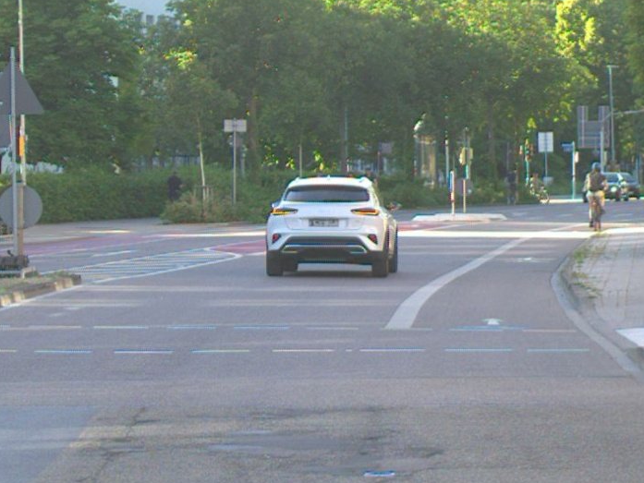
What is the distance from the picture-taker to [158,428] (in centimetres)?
1893

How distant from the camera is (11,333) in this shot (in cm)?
2890

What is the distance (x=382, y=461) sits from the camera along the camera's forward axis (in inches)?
668

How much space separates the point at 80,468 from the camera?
16422 millimetres

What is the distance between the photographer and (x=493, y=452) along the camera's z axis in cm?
1733

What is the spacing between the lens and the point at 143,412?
20.1m

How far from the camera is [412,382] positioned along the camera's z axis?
22.5m

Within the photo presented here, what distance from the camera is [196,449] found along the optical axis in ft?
57.7
